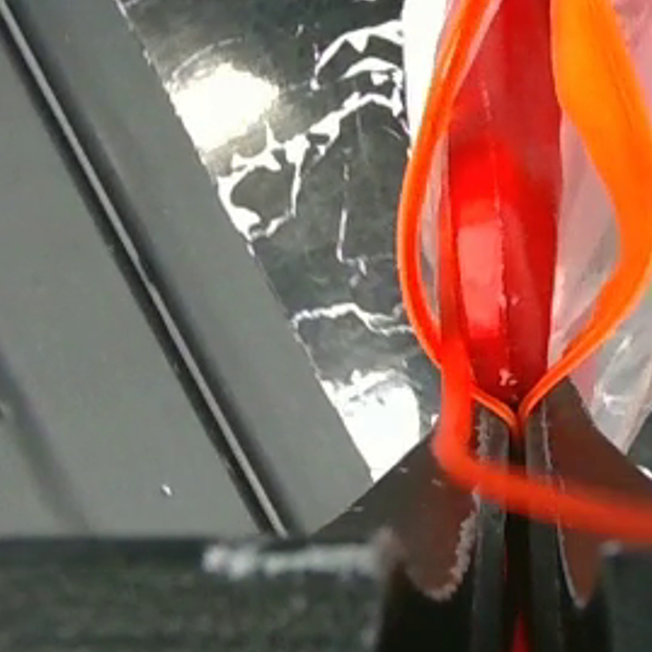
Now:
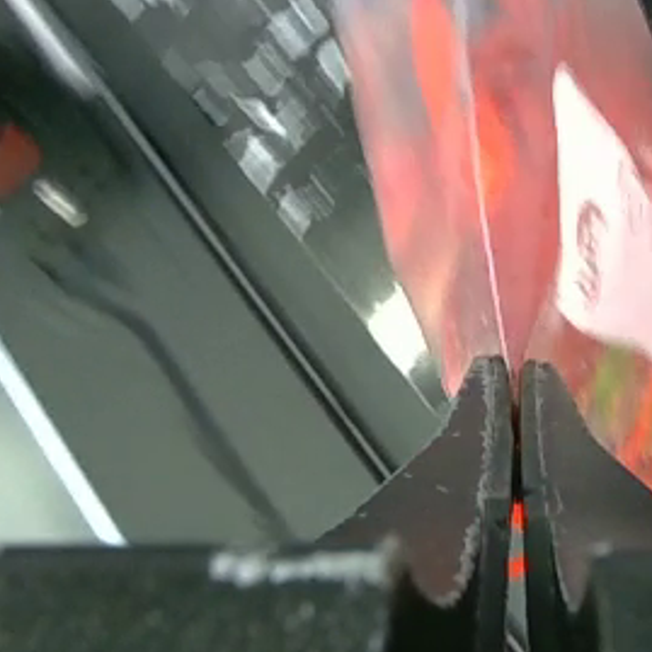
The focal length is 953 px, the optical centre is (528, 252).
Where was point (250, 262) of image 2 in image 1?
[38, 26]
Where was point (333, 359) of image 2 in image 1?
[141, 197]
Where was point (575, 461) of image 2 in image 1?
on the gripper
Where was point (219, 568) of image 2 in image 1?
on the gripper
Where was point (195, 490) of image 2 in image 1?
out of view
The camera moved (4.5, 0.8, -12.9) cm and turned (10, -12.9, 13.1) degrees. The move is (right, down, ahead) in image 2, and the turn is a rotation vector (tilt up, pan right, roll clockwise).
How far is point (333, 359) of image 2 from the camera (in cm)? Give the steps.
Same point in image 1: (141, 197)
Lens distortion: small
Without the rotation = (141, 197) rotated by (-10, 12.9, -13.1) degrees = (386, 423)
Shift in y = 423 - 359 = 64 px
Pixels from centre = 423 - 252 = 171 px
Depth = (focal length * move down - pixels from centre * move ahead) / shift = (953 * 0.8 - 171 * (-12.9)) / 64 = (762.4 - (-2205.9)) / 64 = 2968.3 / 64 = 46.4 cm
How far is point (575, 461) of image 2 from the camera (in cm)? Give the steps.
Same point in image 1: it moves with the camera, so can't triangulate
Depth by eye ~ 9.8 cm
